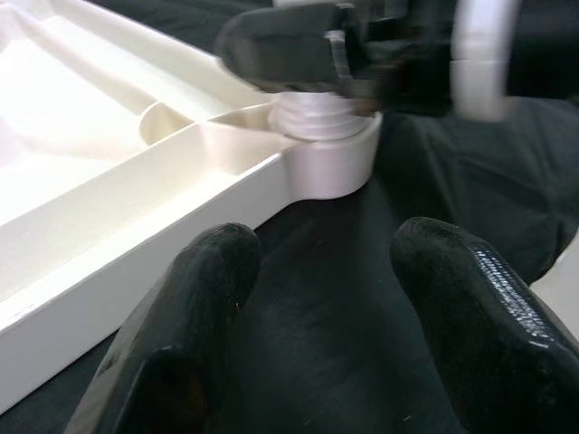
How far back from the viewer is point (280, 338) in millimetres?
131

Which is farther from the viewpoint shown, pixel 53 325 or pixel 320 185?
pixel 320 185

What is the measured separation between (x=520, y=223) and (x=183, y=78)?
0.193 metres

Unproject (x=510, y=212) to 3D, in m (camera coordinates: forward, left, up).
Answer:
(0.165, -0.098, 0.002)

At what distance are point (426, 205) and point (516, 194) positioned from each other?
43 millimetres

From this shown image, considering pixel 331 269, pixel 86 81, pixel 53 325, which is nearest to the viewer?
pixel 53 325

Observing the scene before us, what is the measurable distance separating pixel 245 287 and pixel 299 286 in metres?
0.061

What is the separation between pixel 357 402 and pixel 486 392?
2.29 inches

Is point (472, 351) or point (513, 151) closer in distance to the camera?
point (472, 351)

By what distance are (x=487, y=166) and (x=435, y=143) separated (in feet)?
0.097

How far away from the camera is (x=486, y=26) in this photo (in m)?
0.089

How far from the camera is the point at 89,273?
109 millimetres

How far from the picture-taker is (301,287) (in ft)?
0.476

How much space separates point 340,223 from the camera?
168 millimetres

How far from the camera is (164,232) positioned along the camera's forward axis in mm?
121

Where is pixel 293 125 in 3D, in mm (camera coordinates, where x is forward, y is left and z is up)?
(148, -1, 37)

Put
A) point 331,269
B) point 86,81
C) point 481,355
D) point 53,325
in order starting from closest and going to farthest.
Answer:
point 481,355 < point 53,325 < point 331,269 < point 86,81

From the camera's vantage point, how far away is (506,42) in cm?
8.8

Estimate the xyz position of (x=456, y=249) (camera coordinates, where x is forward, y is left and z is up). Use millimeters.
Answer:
(75, -33, -7)

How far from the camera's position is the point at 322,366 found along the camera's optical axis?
12.2cm

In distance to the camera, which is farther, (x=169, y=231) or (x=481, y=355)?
(x=169, y=231)

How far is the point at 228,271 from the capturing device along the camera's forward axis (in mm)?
78
